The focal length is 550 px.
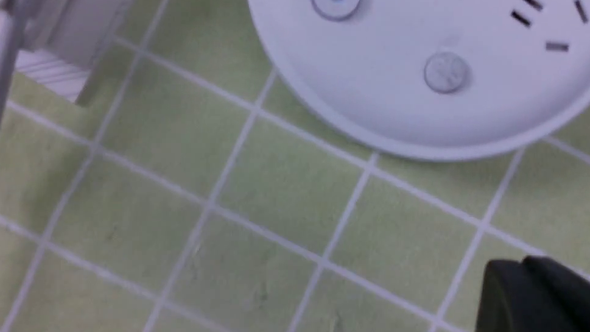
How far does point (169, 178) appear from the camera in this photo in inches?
8.44

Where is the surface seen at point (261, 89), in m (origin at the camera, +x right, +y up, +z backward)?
(-0.013, 0.030, -0.215)

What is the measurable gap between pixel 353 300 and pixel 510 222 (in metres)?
0.069

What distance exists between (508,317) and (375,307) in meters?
0.124

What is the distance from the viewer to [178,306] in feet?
0.707

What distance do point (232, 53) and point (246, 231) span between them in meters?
0.069

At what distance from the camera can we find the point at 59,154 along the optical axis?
0.212 metres

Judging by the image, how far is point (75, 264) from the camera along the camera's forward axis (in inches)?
8.40

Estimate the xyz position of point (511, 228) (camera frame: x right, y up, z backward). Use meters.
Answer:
(0.086, -0.025, -0.218)

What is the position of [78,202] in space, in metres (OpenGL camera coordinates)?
(-0.082, -0.014, -0.213)

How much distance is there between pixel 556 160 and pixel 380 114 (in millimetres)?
81

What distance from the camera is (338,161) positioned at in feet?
0.707

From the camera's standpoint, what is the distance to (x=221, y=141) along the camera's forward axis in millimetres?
215

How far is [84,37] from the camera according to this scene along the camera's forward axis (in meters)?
0.204

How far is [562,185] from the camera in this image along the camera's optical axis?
218mm

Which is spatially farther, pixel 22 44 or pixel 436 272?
pixel 436 272

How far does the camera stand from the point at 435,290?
218 millimetres

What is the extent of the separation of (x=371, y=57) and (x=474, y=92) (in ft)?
0.124

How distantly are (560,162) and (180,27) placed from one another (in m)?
0.159
